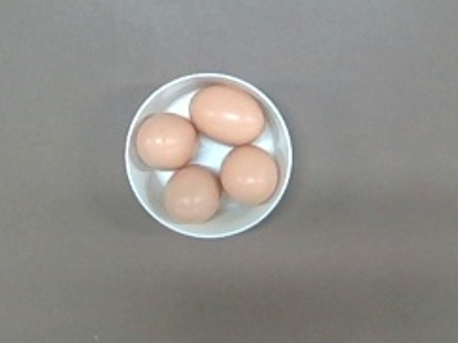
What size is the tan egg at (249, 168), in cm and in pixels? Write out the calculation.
Real span ≈ 4.3 cm
Edges: (249, 146), (249, 204)
Span in the image = 204 - 146 = 58 px
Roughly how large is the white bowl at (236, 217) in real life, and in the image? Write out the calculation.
Real span ≈ 12.1 cm
Edges: (125, 156), (291, 156)
Span in the image = 291 - 125 = 166 px
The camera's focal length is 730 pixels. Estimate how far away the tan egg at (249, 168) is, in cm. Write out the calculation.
Depth = focal length * real span / span in the image = 730 * 4.3 / 58 = 54.1 cm
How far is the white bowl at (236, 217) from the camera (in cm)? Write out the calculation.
Depth = focal length * real span / span in the image = 730 * 12.1 / 166 = 53.2 cm
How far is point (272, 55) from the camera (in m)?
0.559
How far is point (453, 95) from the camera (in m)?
0.562
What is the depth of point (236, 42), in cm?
55.8
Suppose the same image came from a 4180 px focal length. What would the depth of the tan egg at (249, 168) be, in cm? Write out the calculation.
Depth = focal length * real span / span in the image = 4180 * 4.3 / 58 = 309.9 cm
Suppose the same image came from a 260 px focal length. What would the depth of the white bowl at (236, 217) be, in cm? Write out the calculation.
Depth = focal length * real span / span in the image = 260 * 12.1 / 166 = 19.0 cm
